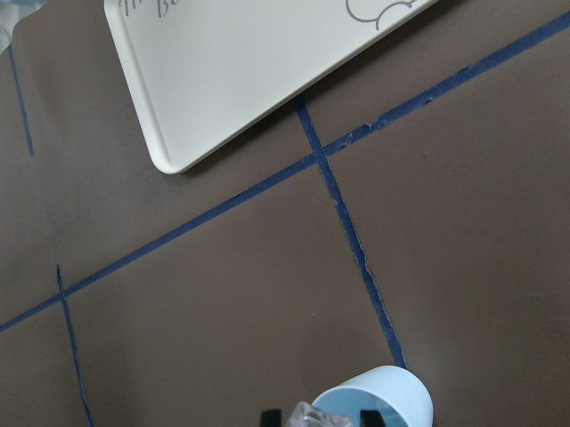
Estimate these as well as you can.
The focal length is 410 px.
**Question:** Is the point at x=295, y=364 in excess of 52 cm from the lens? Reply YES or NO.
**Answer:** NO

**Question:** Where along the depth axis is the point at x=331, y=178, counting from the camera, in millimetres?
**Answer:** Its depth is about 356 mm.

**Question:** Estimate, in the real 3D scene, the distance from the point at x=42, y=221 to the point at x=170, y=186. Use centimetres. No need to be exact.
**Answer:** About 24 cm apart.

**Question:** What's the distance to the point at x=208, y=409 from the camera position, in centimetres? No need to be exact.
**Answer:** Somewhere near 41 cm.

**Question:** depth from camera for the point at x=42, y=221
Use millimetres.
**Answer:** Looks like 565 mm.

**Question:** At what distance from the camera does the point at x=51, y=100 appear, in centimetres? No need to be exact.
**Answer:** Roughly 57 cm.

